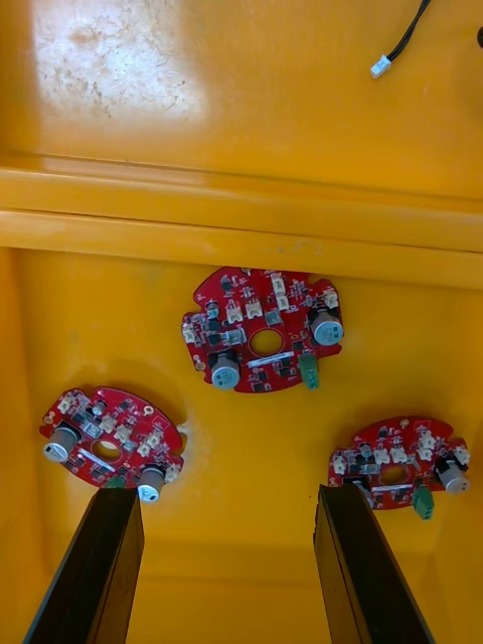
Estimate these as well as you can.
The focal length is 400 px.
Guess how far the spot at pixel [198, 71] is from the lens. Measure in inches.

The camera is 7.6 in from the spot at pixel [198, 71].

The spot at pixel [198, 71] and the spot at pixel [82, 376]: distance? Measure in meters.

Looks like 0.188 m.

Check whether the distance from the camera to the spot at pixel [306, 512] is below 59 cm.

Yes

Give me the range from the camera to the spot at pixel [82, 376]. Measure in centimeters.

Estimated at 25.1 cm.

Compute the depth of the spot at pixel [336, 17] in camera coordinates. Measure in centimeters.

Roughly 18.6 cm.

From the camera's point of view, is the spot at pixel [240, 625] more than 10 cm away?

Yes

